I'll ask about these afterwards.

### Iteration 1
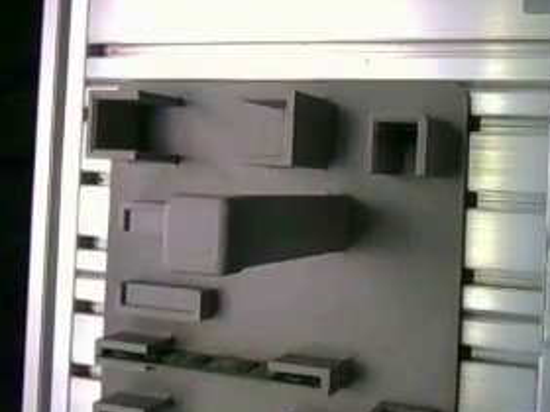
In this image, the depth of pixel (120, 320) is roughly 39.6 cm.

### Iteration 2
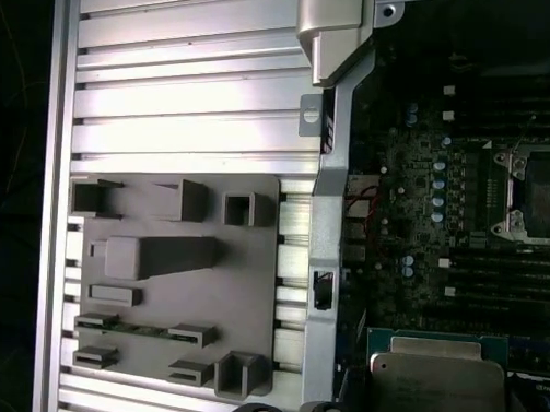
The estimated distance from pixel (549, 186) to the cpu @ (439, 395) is 19.3 cm.
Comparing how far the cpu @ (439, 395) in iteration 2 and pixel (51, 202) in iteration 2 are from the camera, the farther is pixel (51, 202) in iteration 2.
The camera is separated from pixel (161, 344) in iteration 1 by 37.9 cm.
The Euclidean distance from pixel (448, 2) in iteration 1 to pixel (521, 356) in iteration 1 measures 15.4 cm.
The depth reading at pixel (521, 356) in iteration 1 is 31.6 cm.
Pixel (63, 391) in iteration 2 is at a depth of 37.6 cm.
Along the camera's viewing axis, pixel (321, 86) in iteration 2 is 21.1 cm out.
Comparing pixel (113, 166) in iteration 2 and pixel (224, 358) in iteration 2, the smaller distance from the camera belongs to pixel (224, 358) in iteration 2.
